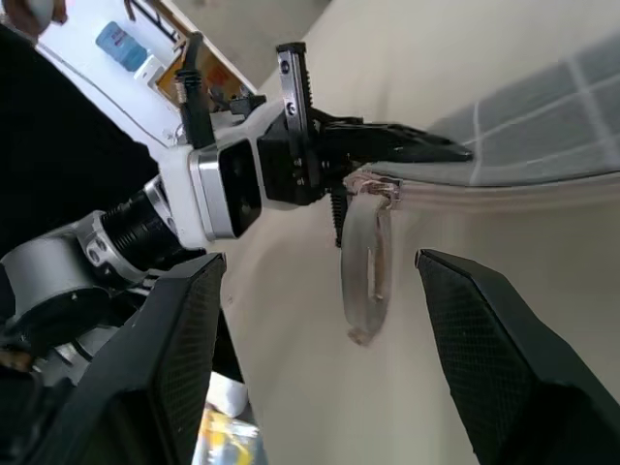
Compute the depth of pixel (x=114, y=256) in camera coordinates.
(A) 0.45 m
(B) 0.15 m
(C) 0.09 m
(D) 0.26 m
Answer:
(D)
Compute the depth of pixel (x=392, y=78) in camera coordinates.
(A) 1.56 m
(B) 0.95 m
(C) 0.58 m
(D) 0.36 m
Answer:
(D)
Compute the depth of pixel (x=132, y=259) in camera coordinates.
(A) 0.26 m
(B) 0.13 m
(C) 0.55 m
Answer:
(A)
Compute the depth of pixel (x=60, y=334) in camera coordinates.
(A) 1.14 m
(B) 0.26 m
(C) 0.54 m
(D) 2.37 m
Answer:
(B)
Compute the depth of pixel (x=200, y=93) in camera coordinates.
(A) 0.18 m
(B) 0.08 m
(C) 0.04 m
(D) 0.02 m
Answer:
(A)
Compute the depth of pixel (x=352, y=150) in camera coordinates.
(A) 0.19 m
(B) 0.09 m
Answer:
(A)
